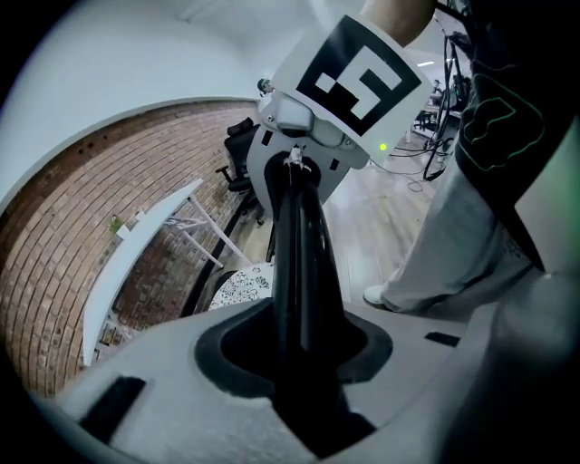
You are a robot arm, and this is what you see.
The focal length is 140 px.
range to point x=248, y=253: 46 in.
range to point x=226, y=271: 43 in.
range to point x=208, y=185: 48 in.
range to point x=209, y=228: 48 in.
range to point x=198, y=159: 43 in.
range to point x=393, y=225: 34 in.
